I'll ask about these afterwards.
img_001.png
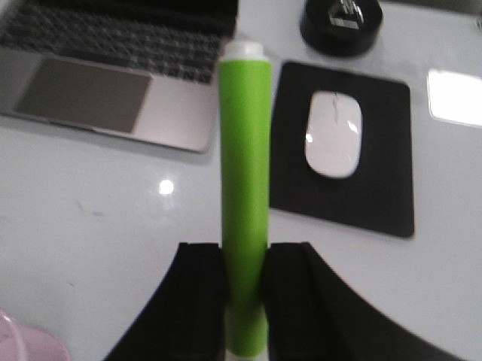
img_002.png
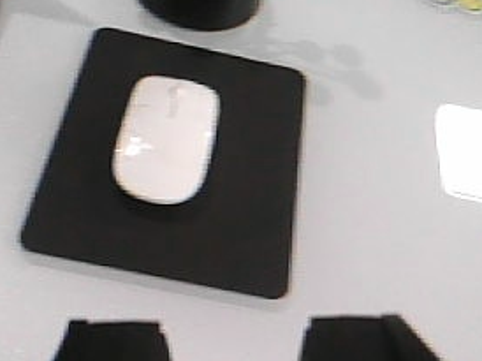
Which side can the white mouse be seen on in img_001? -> right
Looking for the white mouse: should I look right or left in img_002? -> left
